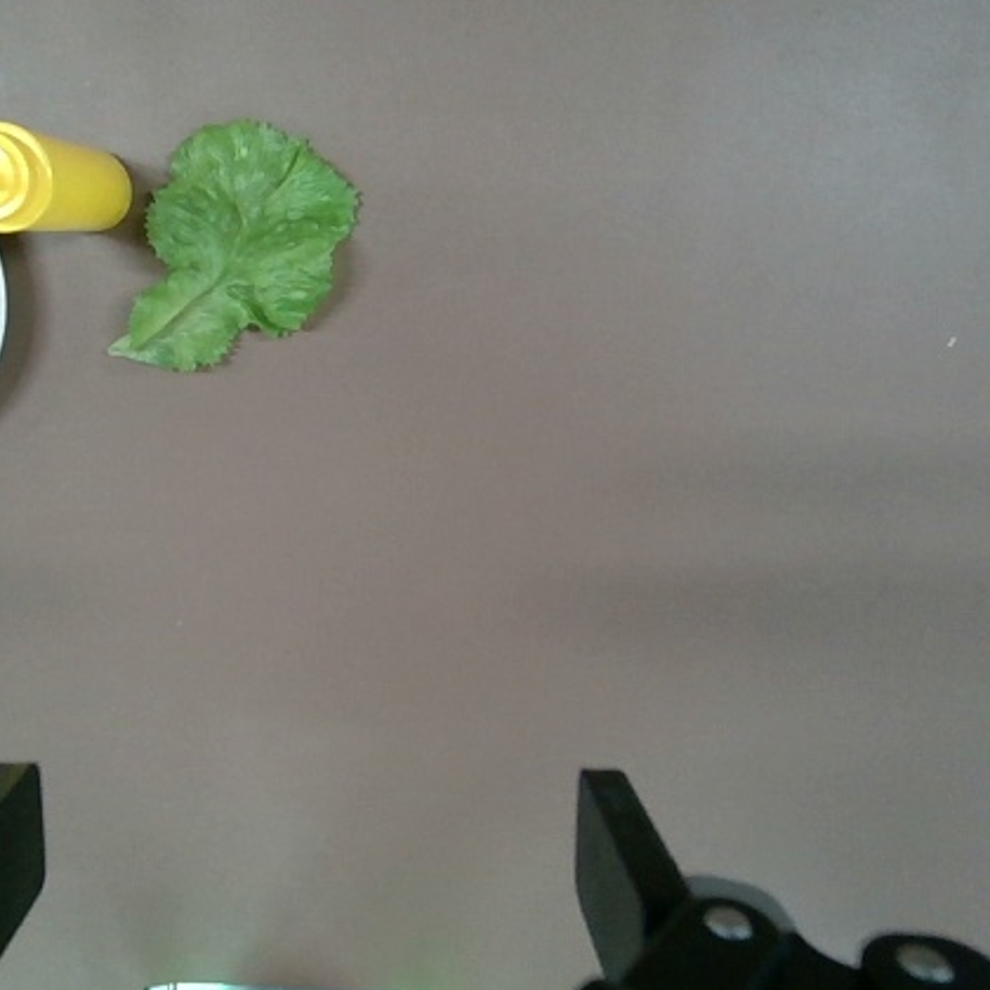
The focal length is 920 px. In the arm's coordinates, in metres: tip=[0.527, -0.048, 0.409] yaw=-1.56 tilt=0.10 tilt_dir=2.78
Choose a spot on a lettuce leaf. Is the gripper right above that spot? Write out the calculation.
Lettuce leaf: pixel (248, 220)
Where the gripper would land: (379, 415)
Gap right in the picture: about -0.074 m
Gap up in the picture: about 0.118 m
Picture right, in the arm's axes = (cos(yaw), sin(yaw)) = (cos(-1.56), sin(-1.56)) = (0.011, -1.000)
Picture up, in the arm's axes = (-sin(yaw), cos(yaw)) = (1.000, 0.011)
Move = gap right * picture right + gap up * picture up = -0.074 * (0.011, -1.000) + 0.118 * (1.000, 0.011) = (0.117, 0.075) m
Goal = tip + move = (0.527, -0.048) + (0.117, 0.075) = (0.644, 0.027) m
Length of the move = sqrt(0.117^2 + 0.075^2) = 0.139 m
Lined up (within 0.02 m)? 0.139 >= 0.02, so no
